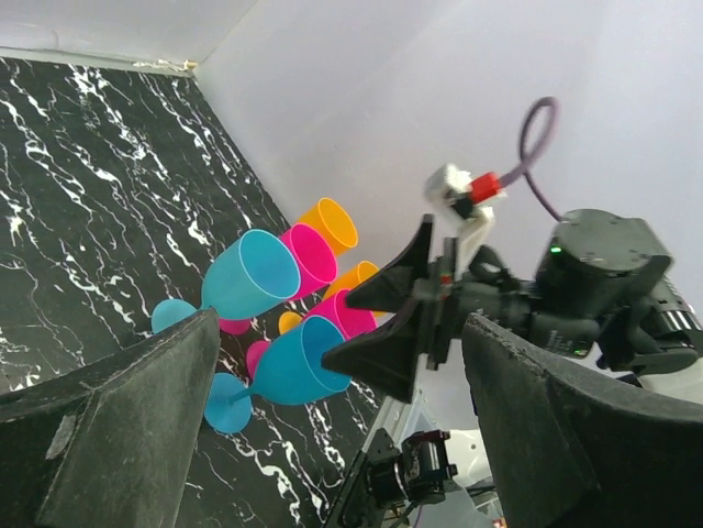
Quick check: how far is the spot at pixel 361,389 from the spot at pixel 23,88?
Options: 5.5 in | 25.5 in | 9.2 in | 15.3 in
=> 25.5 in
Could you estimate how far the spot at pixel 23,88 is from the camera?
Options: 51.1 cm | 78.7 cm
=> 51.1 cm
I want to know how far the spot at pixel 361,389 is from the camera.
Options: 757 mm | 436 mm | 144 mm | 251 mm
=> 757 mm
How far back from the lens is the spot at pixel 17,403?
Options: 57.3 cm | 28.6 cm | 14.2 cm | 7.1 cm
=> 7.1 cm
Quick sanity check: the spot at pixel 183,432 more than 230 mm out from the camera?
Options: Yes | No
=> No
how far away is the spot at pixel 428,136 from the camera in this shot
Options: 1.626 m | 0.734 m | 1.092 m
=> 0.734 m
